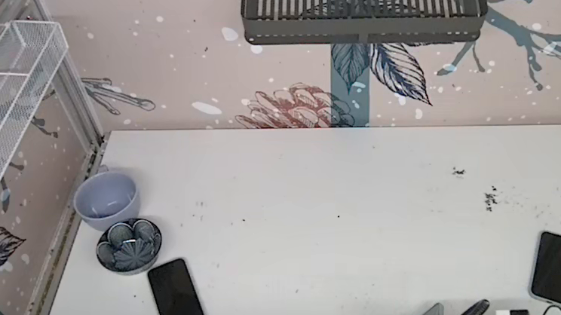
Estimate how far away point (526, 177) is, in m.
1.170
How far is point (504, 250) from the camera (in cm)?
104.6
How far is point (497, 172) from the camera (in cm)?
118.3
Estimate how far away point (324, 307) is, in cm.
96.7
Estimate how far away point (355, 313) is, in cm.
96.1
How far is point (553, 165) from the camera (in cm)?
120.4
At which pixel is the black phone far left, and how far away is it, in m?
(181, 310), 0.958 m
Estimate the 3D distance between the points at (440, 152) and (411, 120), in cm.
11.0
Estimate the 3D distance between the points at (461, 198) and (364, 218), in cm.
21.2
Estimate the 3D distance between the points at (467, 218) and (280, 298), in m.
0.406
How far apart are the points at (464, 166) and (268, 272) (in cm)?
48.8
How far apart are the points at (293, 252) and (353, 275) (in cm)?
12.1
